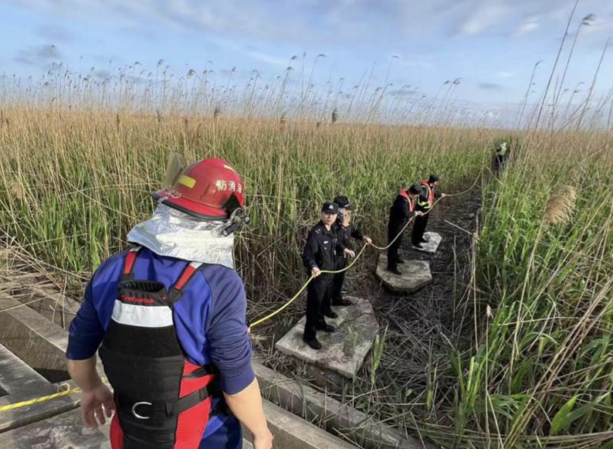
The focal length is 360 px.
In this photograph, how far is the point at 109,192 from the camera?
398 cm

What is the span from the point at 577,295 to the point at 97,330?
2.70m

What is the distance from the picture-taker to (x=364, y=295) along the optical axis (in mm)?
3964

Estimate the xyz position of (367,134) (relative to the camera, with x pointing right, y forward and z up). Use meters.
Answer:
(1.08, 6.14, 1.59)

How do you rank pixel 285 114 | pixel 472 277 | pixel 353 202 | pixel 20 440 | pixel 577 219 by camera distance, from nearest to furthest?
pixel 20 440
pixel 472 277
pixel 577 219
pixel 353 202
pixel 285 114

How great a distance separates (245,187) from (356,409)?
2.69 metres

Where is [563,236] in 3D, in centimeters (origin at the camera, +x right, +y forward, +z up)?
(228, 306, -10)

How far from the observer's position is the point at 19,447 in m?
1.95

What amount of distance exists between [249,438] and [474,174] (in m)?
8.47

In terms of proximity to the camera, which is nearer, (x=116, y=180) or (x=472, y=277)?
(x=472, y=277)

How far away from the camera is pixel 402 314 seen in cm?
361

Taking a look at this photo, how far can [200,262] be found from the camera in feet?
3.68

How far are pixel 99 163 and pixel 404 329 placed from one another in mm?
3777

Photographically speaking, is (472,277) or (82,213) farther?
(82,213)

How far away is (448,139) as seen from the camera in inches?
368

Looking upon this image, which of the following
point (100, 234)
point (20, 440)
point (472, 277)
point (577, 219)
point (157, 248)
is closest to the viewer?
point (157, 248)

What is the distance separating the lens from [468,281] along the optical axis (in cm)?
349

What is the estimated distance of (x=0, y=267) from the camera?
348 centimetres

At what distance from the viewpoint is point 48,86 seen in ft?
18.9

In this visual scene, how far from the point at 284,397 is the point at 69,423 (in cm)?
126

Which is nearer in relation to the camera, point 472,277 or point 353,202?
point 472,277

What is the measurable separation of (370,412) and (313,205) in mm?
2449

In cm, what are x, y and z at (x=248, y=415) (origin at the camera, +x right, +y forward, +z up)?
(-19, 123, -64)
